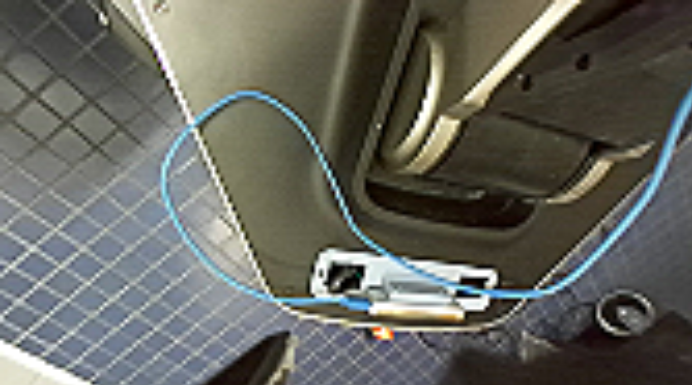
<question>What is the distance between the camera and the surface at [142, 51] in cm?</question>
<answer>roughly 33.8 centimetres</answer>
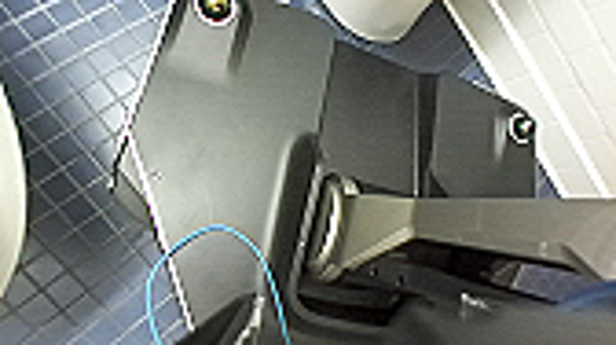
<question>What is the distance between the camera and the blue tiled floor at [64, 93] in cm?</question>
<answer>roughly 58.1 centimetres</answer>
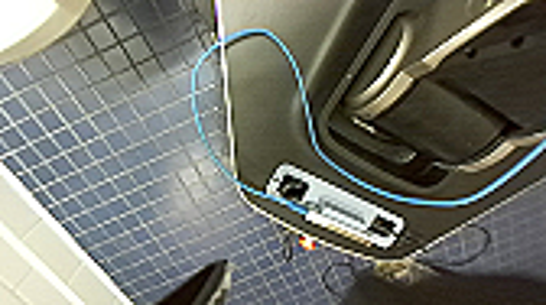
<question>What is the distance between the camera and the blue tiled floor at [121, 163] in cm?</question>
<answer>roughly 73.2 centimetres</answer>
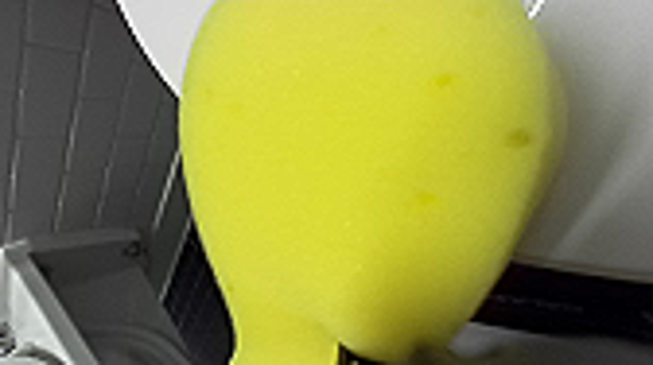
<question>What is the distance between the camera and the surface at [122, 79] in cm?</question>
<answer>roughly 64.2 centimetres</answer>
